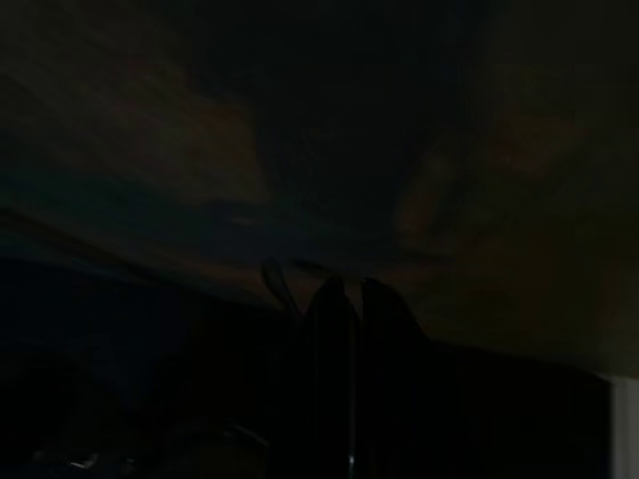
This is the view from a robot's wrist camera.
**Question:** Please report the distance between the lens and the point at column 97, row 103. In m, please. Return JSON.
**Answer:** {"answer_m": 0.118}

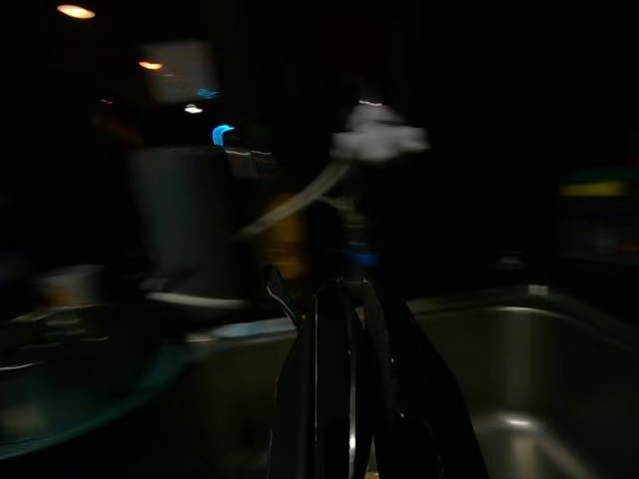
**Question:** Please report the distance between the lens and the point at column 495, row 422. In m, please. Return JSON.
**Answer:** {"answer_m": 0.590}

